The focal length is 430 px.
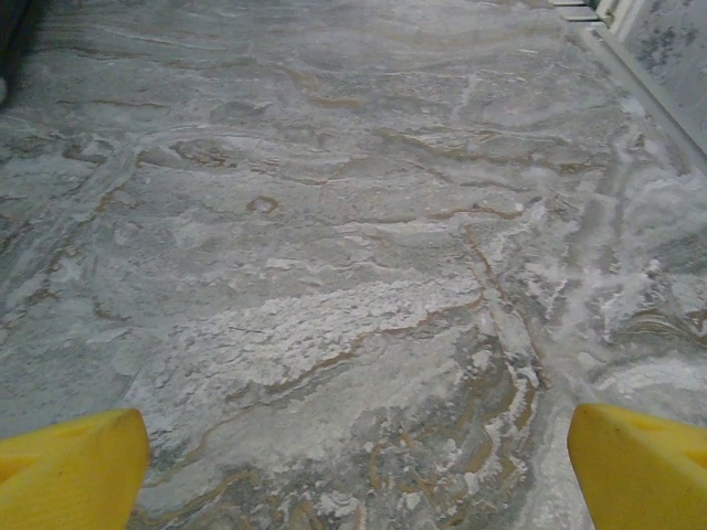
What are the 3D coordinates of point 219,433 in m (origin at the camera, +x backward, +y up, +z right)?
(-0.144, -0.056, -0.045)

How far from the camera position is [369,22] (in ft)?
1.049

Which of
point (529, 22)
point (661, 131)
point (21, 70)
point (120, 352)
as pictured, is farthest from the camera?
point (529, 22)

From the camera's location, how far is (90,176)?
8.48 inches

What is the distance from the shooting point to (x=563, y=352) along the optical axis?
164mm

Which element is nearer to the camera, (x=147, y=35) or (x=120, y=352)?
(x=120, y=352)

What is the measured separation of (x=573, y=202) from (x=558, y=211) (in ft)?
0.038

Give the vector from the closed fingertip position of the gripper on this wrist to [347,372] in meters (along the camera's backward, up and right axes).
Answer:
(-0.064, -0.004, -0.004)

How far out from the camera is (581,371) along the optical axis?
159 millimetres

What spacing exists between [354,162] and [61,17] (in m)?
0.264

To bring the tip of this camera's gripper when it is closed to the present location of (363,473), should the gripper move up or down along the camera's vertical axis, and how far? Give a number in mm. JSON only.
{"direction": "down", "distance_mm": 31}

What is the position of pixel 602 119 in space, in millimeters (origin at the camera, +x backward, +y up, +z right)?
(-255, 87, 148)

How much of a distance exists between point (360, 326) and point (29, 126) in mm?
221

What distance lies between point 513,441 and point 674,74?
36.5 centimetres

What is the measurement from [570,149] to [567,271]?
0.088 m

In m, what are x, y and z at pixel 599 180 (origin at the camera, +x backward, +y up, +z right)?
(-0.223, 0.044, 0.127)

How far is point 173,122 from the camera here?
24.3 cm

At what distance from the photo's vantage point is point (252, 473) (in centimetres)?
13.7

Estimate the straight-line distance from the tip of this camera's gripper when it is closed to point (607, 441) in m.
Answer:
0.049

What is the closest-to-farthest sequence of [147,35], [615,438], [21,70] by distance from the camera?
1. [615,438]
2. [21,70]
3. [147,35]

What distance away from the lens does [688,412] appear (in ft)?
0.495

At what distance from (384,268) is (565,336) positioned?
3.00 inches

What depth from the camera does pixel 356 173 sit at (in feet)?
0.724

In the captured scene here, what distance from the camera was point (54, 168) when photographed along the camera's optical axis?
21.8 cm

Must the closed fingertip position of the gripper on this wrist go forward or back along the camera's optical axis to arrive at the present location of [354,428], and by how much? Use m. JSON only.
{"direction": "forward", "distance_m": 0.052}

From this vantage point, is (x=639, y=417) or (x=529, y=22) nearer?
(x=639, y=417)

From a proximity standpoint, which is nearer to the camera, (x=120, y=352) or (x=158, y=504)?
(x=158, y=504)
